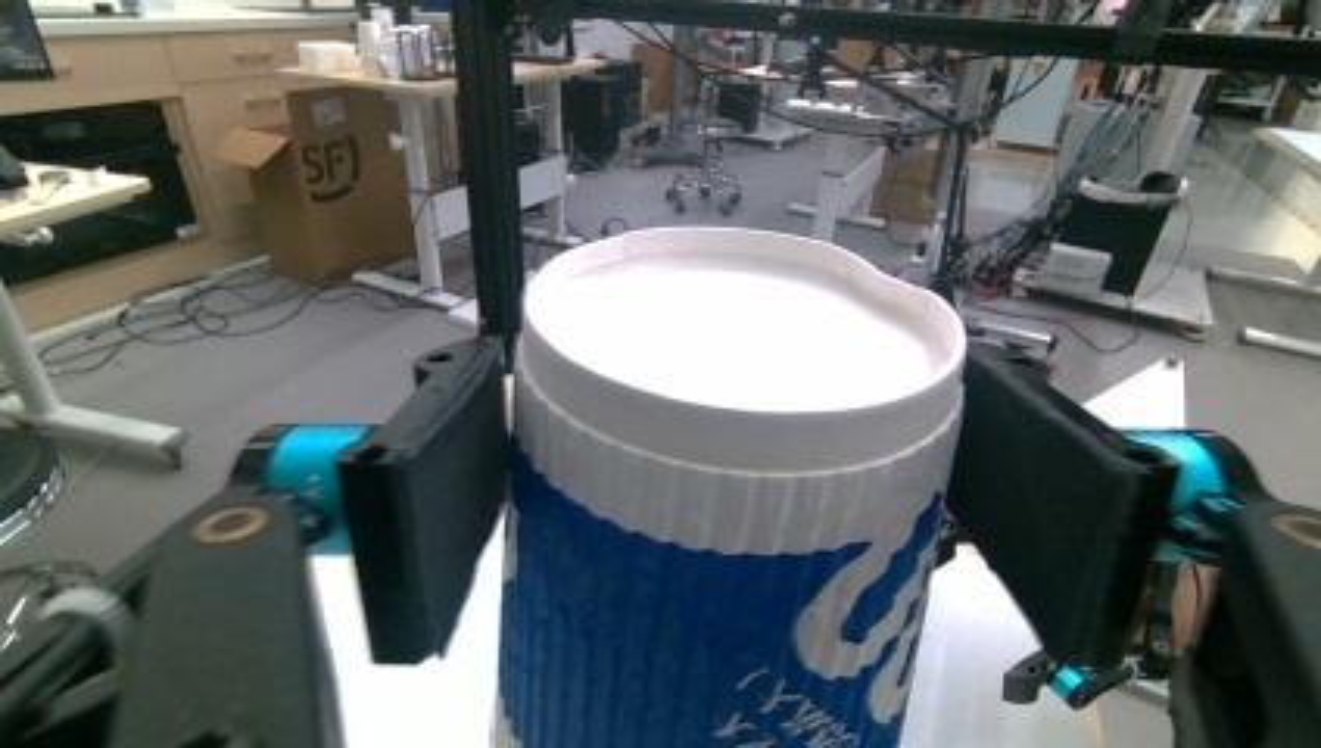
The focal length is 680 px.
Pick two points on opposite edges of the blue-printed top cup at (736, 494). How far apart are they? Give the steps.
Real size ≈ 5.5 cm
Endpoints: (511, 481), (943, 506)
Size in pixels = √((943 − 511)² + (506 − 481)²) = 433 px
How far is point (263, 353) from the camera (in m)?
2.005
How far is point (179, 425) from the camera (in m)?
1.679
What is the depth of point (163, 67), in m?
2.187
